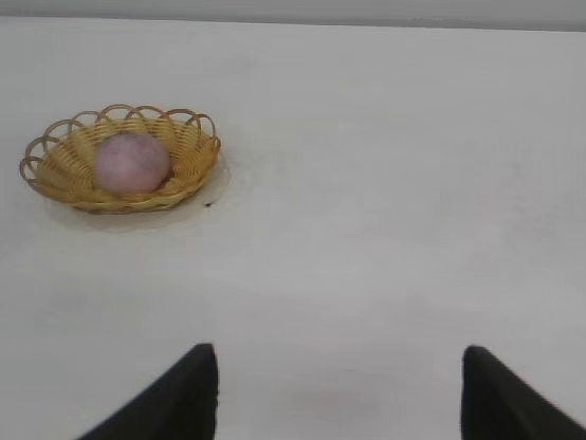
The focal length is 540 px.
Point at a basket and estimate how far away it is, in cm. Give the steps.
Location: (57, 164)
Endpoints: (23, 158), (216, 158)
Size in pixels = 216 − 23 = 193 px
True size ≈ 16.5 cm
Distance from the camera = focal length × true size ÷ size in pixels = 540 × 16.5 ÷ 193 = 46.2 cm
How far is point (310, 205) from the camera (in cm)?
46.8
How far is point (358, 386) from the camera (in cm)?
35.5
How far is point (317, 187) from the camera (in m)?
0.483
